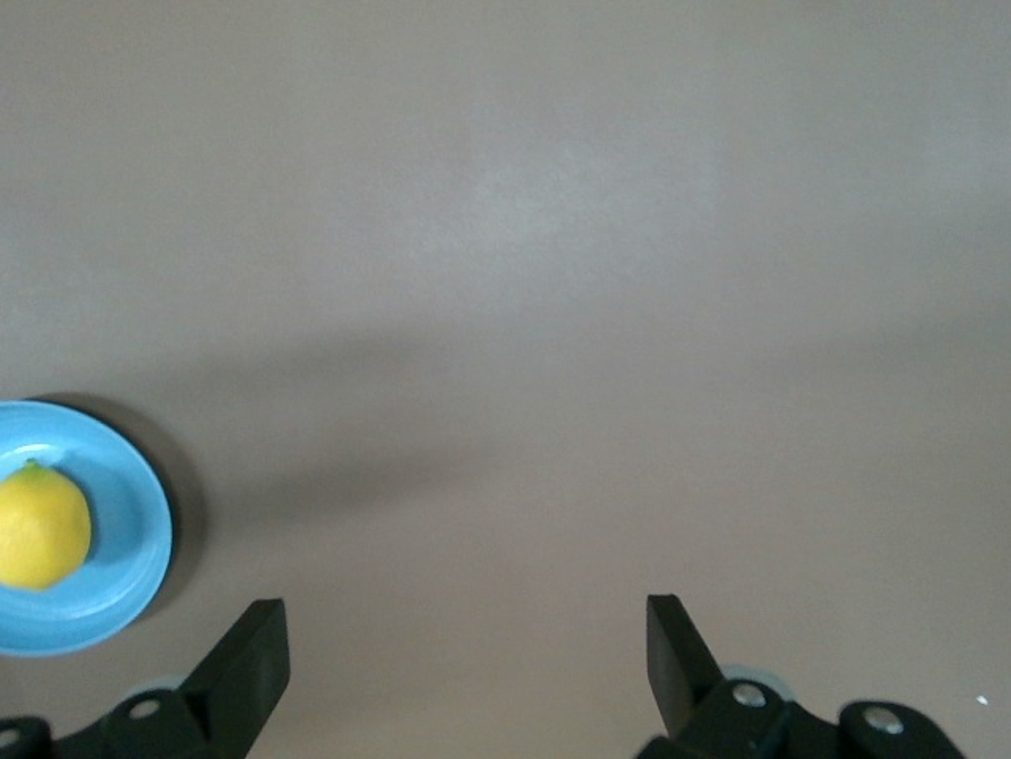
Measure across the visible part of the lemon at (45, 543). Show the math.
Real size ≈ 8.8 cm
Edge pixels: (45, 467), (45, 589)
Size in pixels = 589 − 467 = 122 px
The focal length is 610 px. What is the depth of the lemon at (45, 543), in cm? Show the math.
Distance = focal length × real size / size in pixels = 610 × 8.8 / 122 = 44.0 cm
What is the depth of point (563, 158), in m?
0.479
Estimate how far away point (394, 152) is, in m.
0.465
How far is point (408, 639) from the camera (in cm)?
53.0
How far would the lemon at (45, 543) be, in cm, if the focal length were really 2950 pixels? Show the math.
Distance = focal length × real size / size in pixels = 2950 × 8.8 / 122 = 212.8 cm
